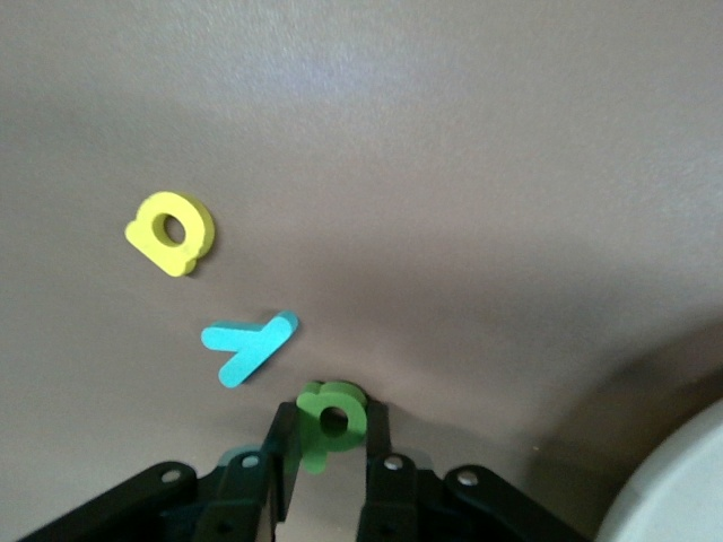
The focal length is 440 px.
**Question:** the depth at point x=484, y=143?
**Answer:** about 0.14 m

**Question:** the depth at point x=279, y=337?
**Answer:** about 0.15 m

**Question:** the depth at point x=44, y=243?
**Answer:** about 0.16 m

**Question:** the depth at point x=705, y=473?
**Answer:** about 0.15 m

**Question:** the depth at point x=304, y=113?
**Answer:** about 0.14 m

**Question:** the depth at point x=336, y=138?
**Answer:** about 0.14 m

